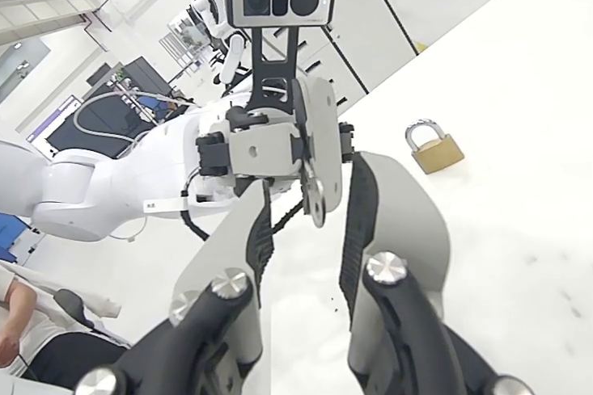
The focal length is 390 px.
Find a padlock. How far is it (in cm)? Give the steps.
Pixel: (441, 153)
Opposite edges: (413, 157), (448, 134)
Size in pixels = √((448 − 413)² + (157 − 134)²) = 42 px
Actual size ≈ 4.1 cm
Depth = focal length × actual size ÷ size in pixels = 390 × 4.1 ÷ 42 = 38.1 cm
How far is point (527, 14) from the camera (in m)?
0.51
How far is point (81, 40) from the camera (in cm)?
555.4
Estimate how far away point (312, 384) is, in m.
0.33
